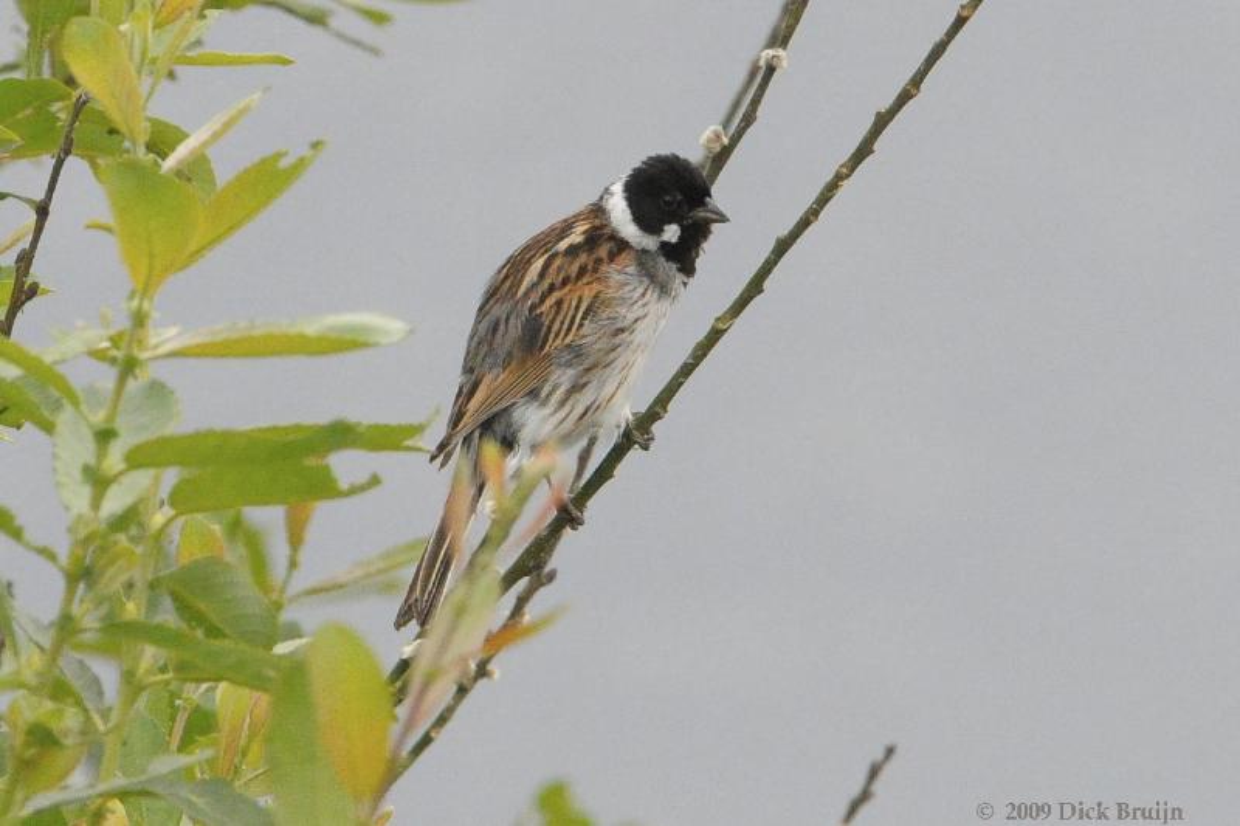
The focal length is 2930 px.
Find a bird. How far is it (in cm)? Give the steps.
Pixel: (568, 340)
Endpoints: (396, 623), (684, 158)
Span in the image = sqrt((684 - 396)^2 + (623 - 158)^2) = 547 px
Real span: about 13.0 cm
Distance = focal length * real span / span in the image = 2930 * 13.0 / 547 = 69.6 cm
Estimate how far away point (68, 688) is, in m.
0.286
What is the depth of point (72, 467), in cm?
26.6
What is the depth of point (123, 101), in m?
0.280
